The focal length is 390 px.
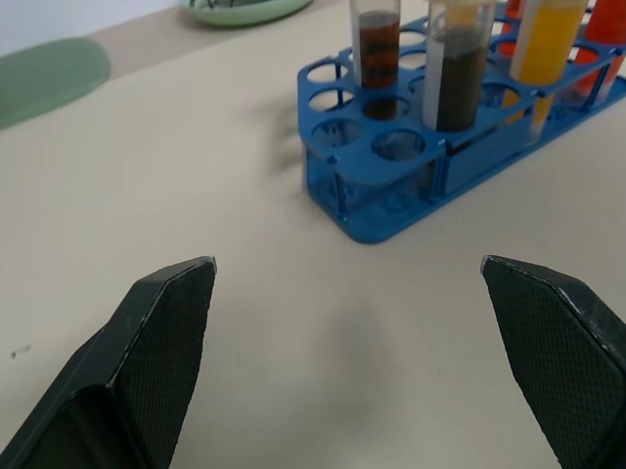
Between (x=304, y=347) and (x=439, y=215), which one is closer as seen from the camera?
(x=304, y=347)

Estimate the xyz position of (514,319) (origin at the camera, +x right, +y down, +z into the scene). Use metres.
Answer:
(0.046, 0.019, 0.086)

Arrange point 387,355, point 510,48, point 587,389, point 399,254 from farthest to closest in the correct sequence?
point 510,48, point 399,254, point 387,355, point 587,389

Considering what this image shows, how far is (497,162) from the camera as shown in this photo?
9.18 inches

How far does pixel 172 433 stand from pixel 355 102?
0.21m

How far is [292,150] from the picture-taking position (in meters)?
0.28

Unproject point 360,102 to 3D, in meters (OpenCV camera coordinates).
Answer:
(0.029, -0.081, 0.231)

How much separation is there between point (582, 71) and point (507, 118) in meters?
0.06

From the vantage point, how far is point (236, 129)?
11.94 inches

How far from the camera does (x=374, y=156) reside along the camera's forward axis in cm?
19.5

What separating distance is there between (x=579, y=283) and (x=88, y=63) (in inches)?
21.25

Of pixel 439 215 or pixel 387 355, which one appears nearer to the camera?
pixel 387 355

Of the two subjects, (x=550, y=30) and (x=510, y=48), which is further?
(x=510, y=48)

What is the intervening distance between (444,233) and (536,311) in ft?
0.45

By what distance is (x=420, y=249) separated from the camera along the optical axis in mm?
204

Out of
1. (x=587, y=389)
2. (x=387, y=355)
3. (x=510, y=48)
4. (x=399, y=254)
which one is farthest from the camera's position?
(x=510, y=48)

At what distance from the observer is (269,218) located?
23.4cm

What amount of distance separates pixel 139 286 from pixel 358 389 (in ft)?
0.36

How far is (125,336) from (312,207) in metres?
0.18

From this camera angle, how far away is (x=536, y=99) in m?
0.21

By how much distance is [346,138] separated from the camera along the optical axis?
0.723 feet

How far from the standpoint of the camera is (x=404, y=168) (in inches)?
7.40

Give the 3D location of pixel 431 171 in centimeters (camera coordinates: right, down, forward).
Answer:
(6.5, -3.5, 21.1)
